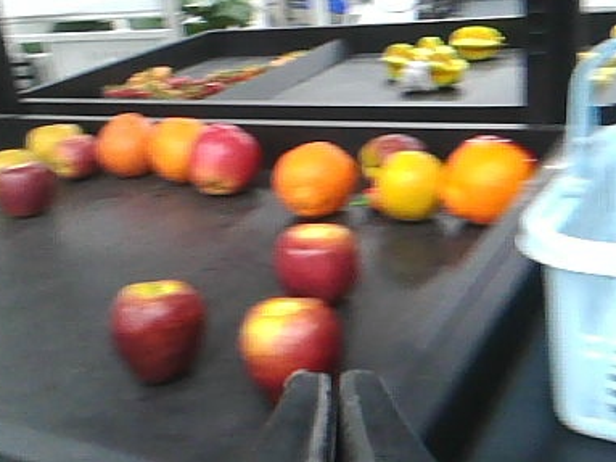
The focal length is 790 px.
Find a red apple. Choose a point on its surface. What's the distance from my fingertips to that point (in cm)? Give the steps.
Where the fingertips would meet: pixel (331, 434), depth ≈ 12.0 cm
Red apple: pixel (155, 314), depth ≈ 63.1 cm
Ahead = object depth − fingertip depth = 63.1 − 12.0 = 51.1 cm
Right of the fingertips ≈ -13.9 cm
Down from the fingertips ≈ 3.2 cm
Distance = √(ahead² + right² + down²) = √(51.1² + (-13.9)² + 3.2²) = 53.1 cm
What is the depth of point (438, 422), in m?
0.475
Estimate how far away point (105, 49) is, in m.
2.335
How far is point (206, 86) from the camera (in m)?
1.729
